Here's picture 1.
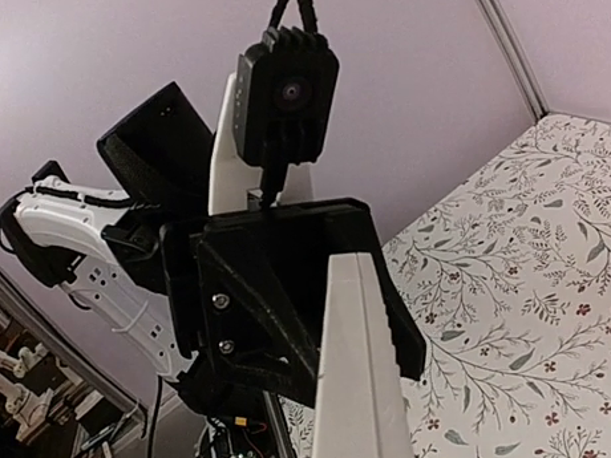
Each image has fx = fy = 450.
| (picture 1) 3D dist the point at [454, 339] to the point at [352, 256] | 43.4 cm |
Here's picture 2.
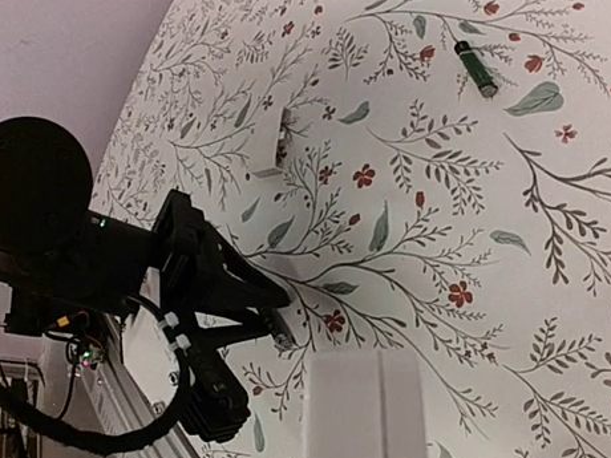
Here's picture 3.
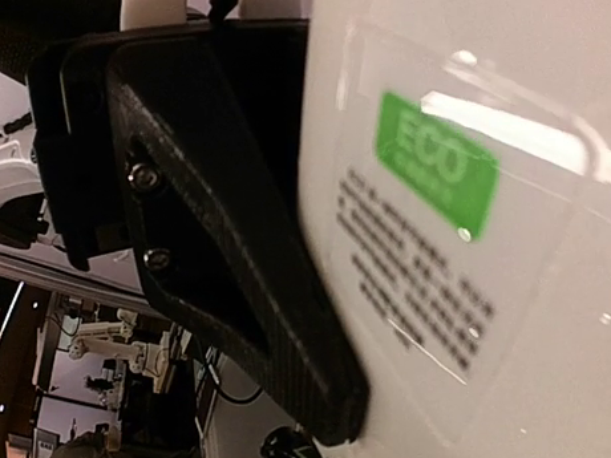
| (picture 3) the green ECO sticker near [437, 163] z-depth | 3.4 cm |
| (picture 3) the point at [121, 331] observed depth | 130.7 cm |
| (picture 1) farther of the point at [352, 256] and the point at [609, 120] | The point at [609, 120] |
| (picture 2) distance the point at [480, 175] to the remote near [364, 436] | 20.1 cm |
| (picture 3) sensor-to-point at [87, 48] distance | 8.6 cm |
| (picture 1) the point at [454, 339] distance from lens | 52.4 cm |
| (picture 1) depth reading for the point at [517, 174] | 70.0 cm |
